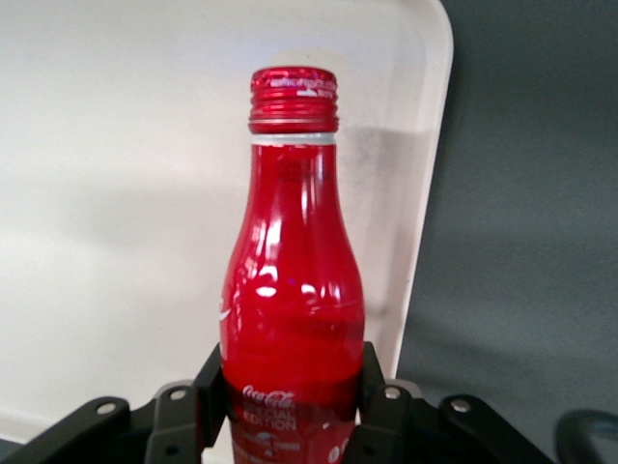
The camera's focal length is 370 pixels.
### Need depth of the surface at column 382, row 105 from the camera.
18.0 centimeters

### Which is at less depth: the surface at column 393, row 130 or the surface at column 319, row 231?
the surface at column 319, row 231

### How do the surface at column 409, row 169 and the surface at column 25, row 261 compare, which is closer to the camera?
the surface at column 409, row 169

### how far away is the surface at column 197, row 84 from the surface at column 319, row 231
12.4 centimeters

